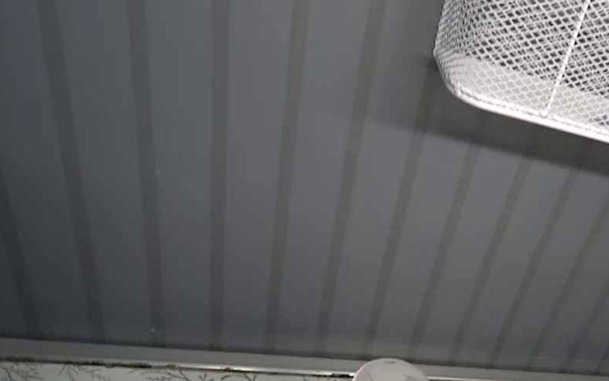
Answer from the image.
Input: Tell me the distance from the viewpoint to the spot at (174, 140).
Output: 52 cm.
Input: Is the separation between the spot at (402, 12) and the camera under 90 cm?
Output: Yes.
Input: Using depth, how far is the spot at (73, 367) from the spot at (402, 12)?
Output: 44 cm.
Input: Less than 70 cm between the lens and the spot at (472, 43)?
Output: Yes.
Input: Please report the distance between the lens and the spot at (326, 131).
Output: 51 cm.
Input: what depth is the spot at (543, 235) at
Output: 54 cm.
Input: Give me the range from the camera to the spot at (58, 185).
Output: 55 cm.
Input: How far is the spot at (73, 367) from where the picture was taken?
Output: 59 cm.
